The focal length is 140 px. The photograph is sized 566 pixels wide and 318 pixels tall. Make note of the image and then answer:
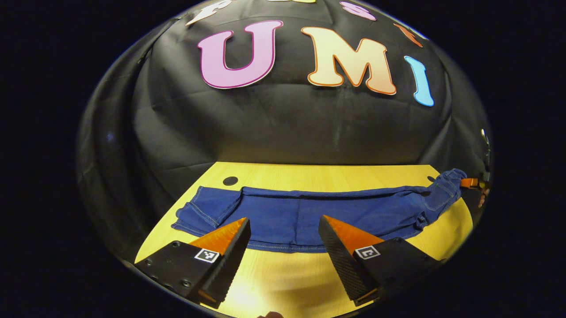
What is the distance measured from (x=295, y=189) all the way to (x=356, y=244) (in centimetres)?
35.0

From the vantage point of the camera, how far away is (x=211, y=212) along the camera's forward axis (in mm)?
312

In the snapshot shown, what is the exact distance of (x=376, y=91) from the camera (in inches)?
13.68

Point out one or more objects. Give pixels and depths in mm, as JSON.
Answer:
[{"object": "wooden desk", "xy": [318, 174], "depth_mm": 496}]

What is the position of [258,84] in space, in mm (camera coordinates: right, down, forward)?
(-75, -277, 383)

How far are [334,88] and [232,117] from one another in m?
0.363

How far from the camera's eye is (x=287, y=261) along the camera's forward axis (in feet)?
0.701

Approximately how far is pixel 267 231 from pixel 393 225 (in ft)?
0.997

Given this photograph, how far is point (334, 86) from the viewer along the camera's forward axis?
365 mm

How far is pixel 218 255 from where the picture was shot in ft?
0.215

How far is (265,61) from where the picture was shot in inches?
12.70

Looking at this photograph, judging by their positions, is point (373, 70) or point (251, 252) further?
point (373, 70)

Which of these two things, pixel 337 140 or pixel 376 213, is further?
pixel 337 140

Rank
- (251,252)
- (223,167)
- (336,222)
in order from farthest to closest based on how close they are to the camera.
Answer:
(223,167) → (251,252) → (336,222)

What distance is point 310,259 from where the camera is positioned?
0.213 m

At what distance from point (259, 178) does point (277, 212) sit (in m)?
0.185

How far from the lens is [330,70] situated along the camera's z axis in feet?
1.093

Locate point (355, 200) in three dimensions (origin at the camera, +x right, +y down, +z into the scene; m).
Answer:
(0.205, 0.124, 0.346)
